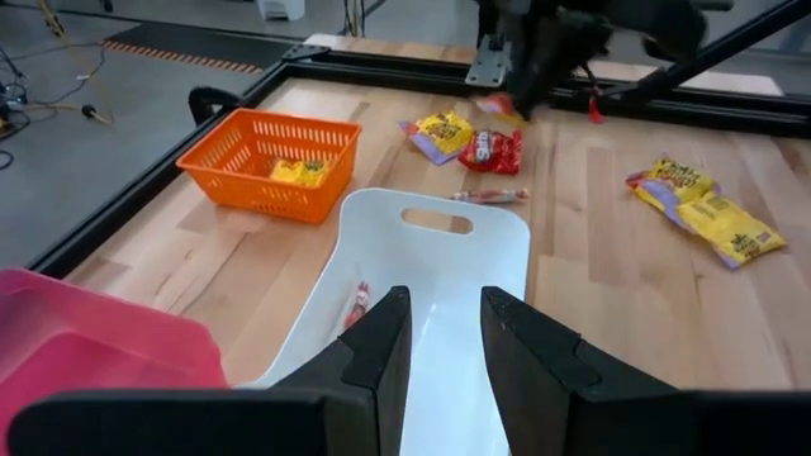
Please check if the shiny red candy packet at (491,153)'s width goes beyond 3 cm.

Yes

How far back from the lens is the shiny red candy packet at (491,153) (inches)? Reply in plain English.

The depth of the shiny red candy packet at (491,153) is 18.0 in.

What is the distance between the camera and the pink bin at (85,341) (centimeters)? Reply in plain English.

In camera coordinates, the pink bin at (85,341) has a depth of 31.6 cm.

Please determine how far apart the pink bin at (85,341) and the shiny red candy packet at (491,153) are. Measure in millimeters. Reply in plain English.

The segment joining the pink bin at (85,341) and the shiny red candy packet at (491,153) has a length of 410 mm.

